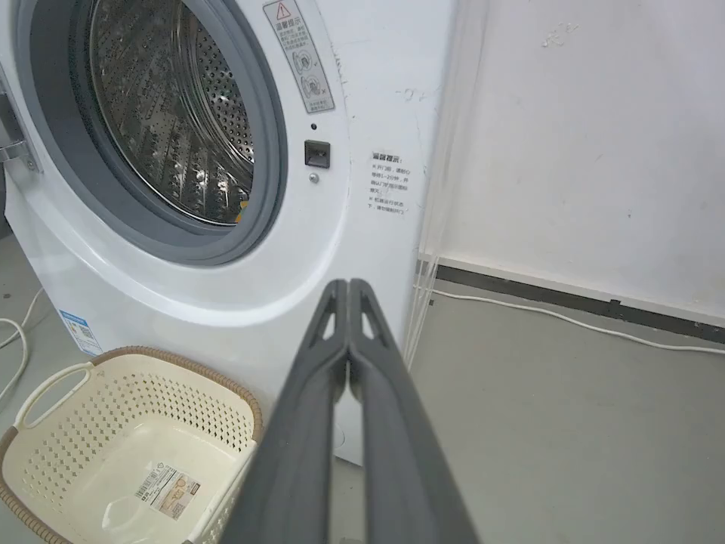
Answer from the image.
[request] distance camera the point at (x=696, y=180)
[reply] About 664 mm
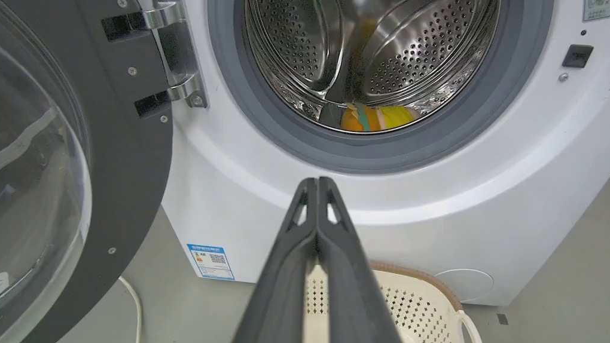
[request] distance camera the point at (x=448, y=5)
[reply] About 609 mm
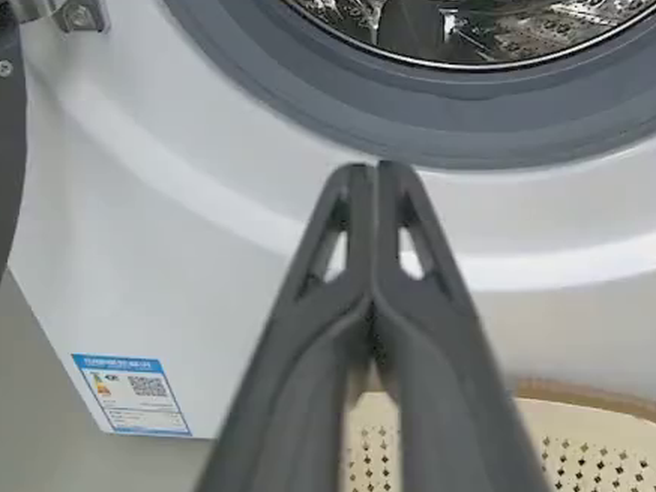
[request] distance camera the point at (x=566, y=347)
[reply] About 485 mm
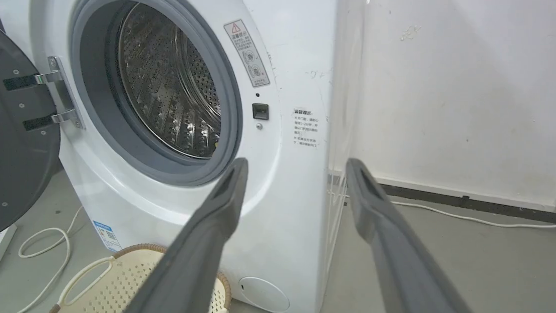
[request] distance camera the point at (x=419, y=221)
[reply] About 743 mm
